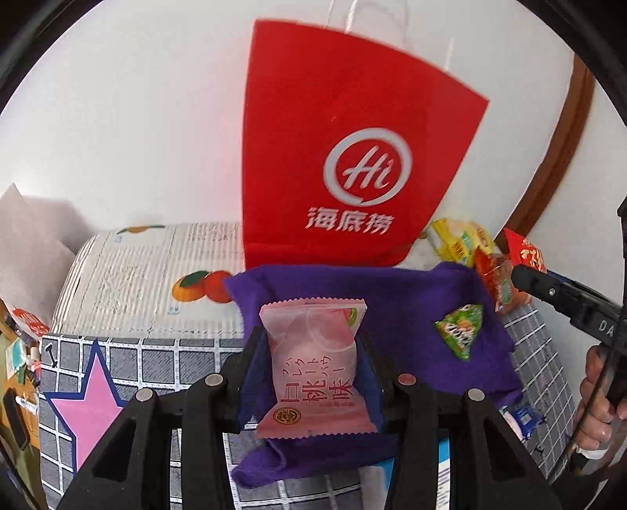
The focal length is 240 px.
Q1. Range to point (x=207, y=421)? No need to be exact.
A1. around 6 cm

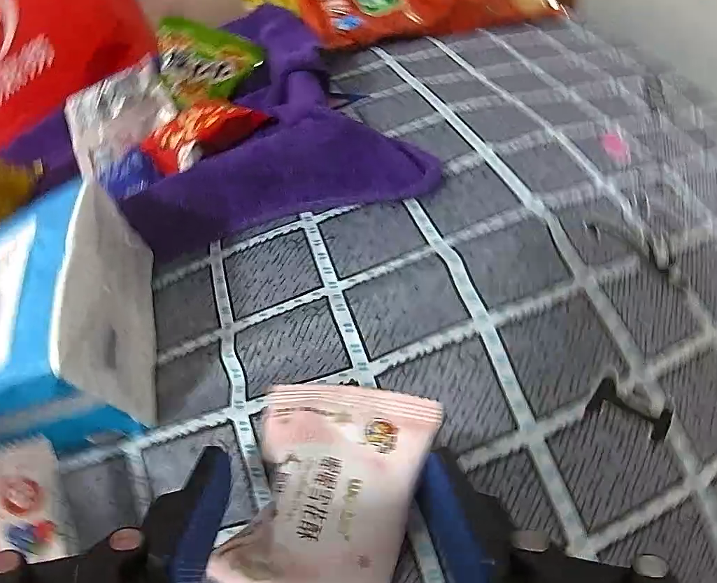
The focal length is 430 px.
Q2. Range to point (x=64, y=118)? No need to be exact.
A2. around 28 cm

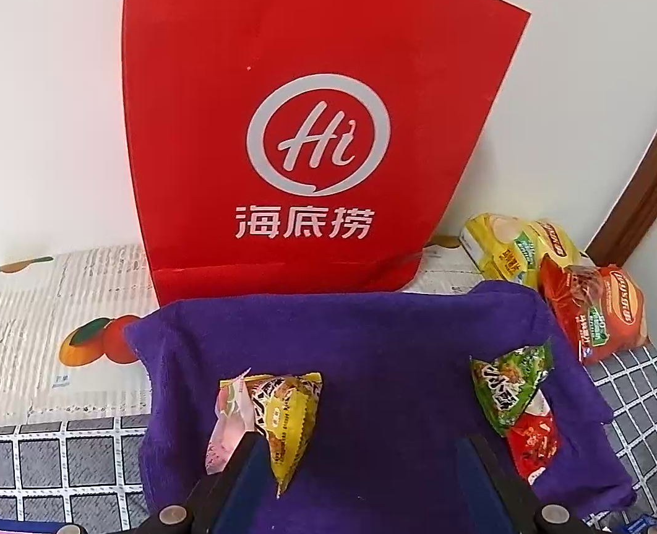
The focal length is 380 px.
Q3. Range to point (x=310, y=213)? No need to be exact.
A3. around 26 cm

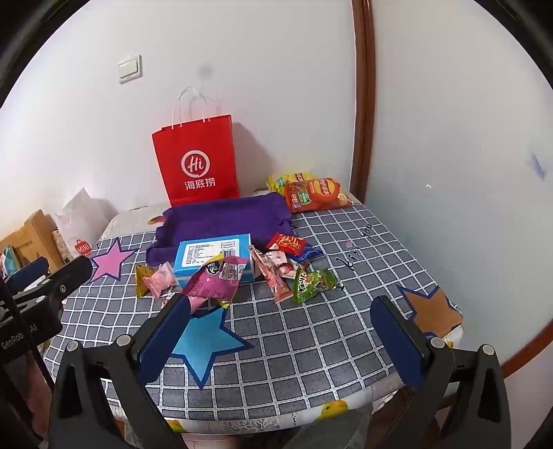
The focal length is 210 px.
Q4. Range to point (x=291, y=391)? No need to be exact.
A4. around 24 cm

